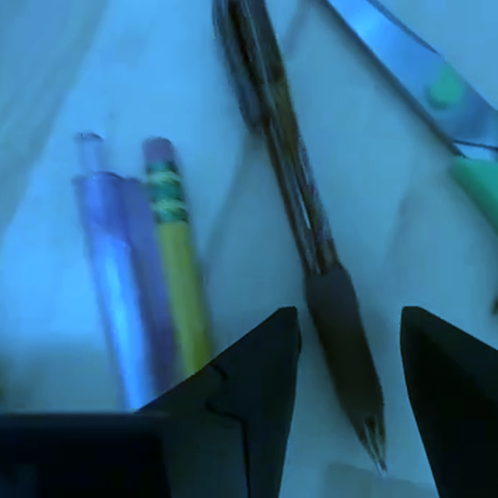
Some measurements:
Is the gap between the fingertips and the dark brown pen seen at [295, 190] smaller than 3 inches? yes
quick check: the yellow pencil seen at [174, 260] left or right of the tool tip Horizontally, the yellow pencil seen at [174, 260] is offset from the gripper to the left.
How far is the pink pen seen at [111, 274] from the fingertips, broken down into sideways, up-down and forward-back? Relative to the jaws and in their own frame, the pink pen seen at [111, 274] is 2.1 inches left, 0.6 inches up and 0.2 inches back.
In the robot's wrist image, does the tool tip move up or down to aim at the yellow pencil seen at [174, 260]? In the wrist camera image, pointing straight at the yellow pencil seen at [174, 260] requires the gripper to move up.
